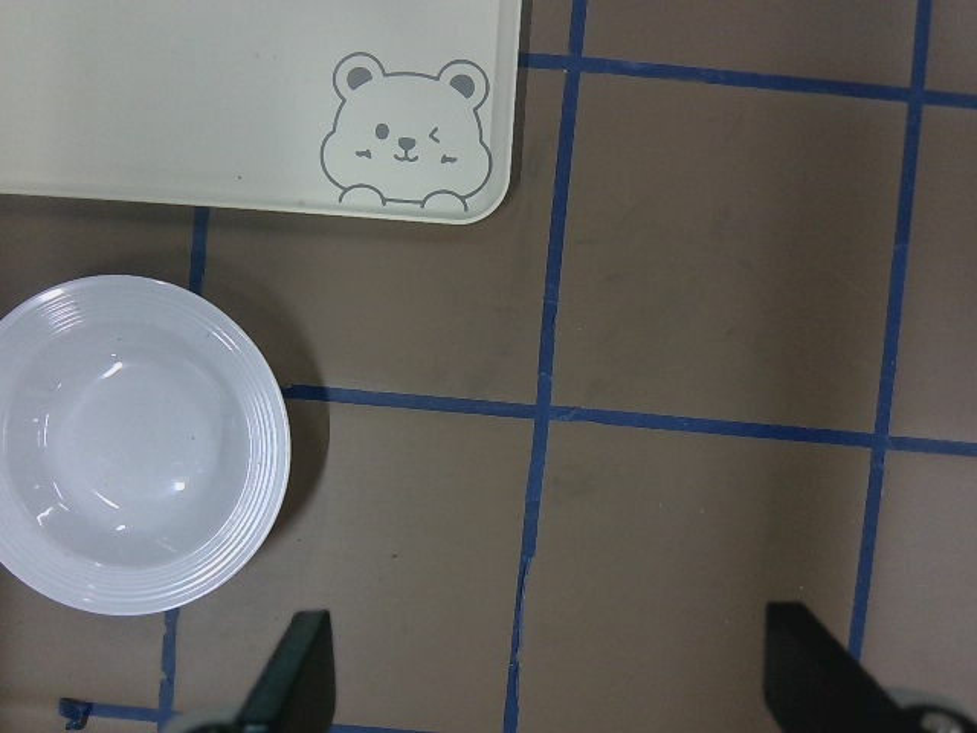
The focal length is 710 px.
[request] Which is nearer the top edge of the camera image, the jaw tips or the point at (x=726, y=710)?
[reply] The jaw tips are nearer the top of the camera image than the point at (x=726, y=710).
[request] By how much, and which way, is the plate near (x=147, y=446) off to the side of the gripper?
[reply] The TCP must translate sideways to align with the plate near (x=147, y=446), by 0.250 metres left.
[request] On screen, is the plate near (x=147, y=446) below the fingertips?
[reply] No.
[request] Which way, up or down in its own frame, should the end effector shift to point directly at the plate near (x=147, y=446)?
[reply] In the gripper's own frame, the vertical direction toward the plate near (x=147, y=446) is down.
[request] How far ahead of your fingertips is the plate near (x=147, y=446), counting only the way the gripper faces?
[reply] Only counting the approach direction, the plate near (x=147, y=446) is forward of the fingertip plane by 0.325 metres.
